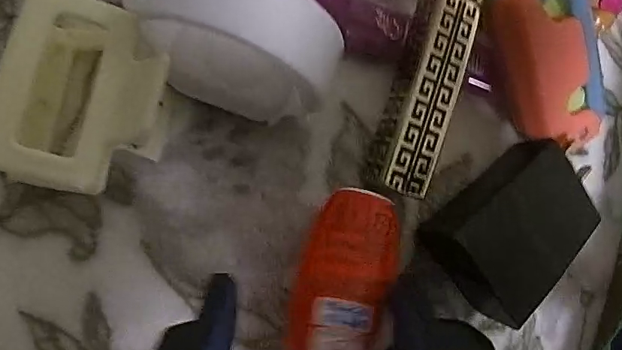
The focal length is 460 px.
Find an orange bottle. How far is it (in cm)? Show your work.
Location: (351, 250)
Edge pixels: (289, 311), (376, 334)
Size in pixels = sqrt((376 - 289)**2 + (334 - 311)**2) = 90 px
Physical size ~ 2.4 cm
Depth = focal length * physical size / size in pixels = 460 * 2.4 / 90 = 12.3 cm
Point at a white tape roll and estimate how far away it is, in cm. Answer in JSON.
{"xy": [252, 46], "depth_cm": 10.3}
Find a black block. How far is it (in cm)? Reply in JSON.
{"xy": [510, 233], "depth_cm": 12.9}
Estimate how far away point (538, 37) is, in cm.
13.1
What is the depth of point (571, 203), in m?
0.135
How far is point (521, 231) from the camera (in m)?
0.130
